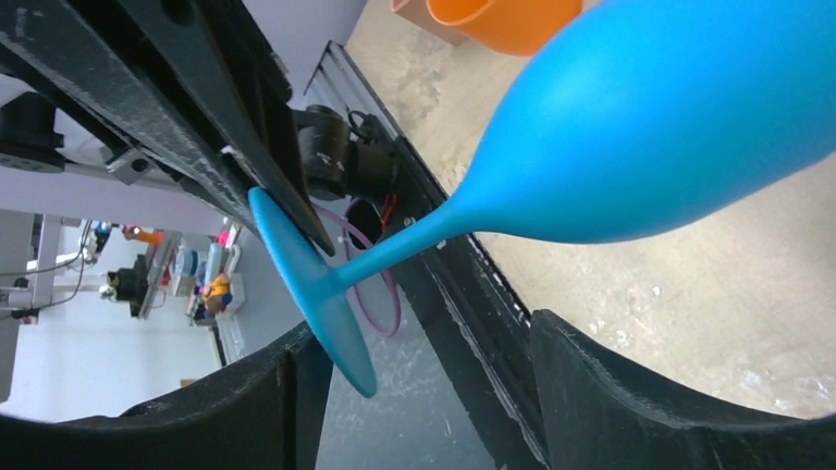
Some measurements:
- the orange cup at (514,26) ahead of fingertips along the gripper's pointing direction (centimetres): 21.3
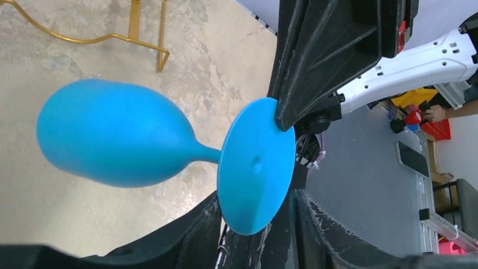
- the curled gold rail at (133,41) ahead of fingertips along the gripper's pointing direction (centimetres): 27.5
